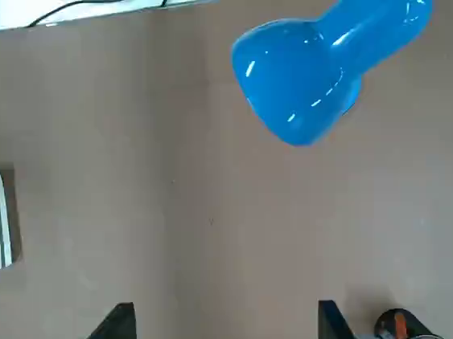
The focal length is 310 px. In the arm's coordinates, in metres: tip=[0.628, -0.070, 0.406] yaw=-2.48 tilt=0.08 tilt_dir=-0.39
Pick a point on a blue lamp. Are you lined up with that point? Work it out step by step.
Blue lamp: pixel (299, 68)
Spot straight below the gripper: (251, 215)
Error right in the image: about 0.045 m
Error up in the image: about 0.140 m
Image right, in the arm's axes = (cos(yaw), sin(yaw)) = (cos(-2.48), sin(-2.48)) = (-0.789, -0.614)
Image up, in the arm's axes = (-sin(yaw), cos(yaw)) = (0.614, -0.789)
Move = error right * image right + error up * image up = 0.045 * (-0.789, -0.614) + 0.140 * (0.614, -0.789) = (0.050, -0.138) m
New position = tip + move = (0.628, -0.070) + (0.050, -0.138) = (0.678, -0.208) m
Distance to move = sqrt(0.050^2 + (-0.138)^2) = 0.147 m
Lined up (within 0.02 m)? 0.147 >= 0.02, so no
